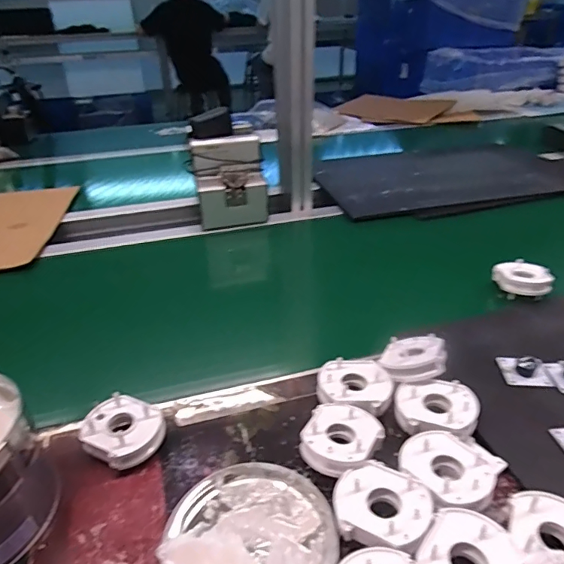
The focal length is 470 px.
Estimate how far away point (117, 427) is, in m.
0.417
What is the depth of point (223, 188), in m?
0.816
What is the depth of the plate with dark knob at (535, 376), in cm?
49.9
